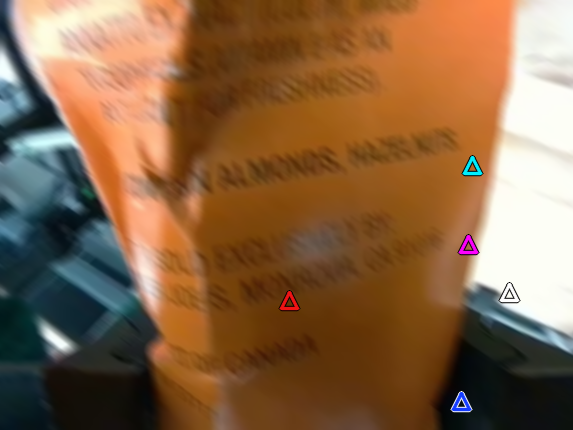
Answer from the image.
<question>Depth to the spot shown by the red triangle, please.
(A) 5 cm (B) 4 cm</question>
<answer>A</answer>
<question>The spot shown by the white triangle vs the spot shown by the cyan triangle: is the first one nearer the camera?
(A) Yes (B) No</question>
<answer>B</answer>
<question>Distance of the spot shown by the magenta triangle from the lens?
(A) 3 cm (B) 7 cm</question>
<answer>B</answer>
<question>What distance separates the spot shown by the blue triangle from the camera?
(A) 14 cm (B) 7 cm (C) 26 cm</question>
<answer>B</answer>
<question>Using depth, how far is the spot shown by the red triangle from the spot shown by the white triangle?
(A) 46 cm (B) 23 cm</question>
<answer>A</answer>
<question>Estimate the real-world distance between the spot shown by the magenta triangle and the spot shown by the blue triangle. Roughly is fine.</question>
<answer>3 cm.</answer>
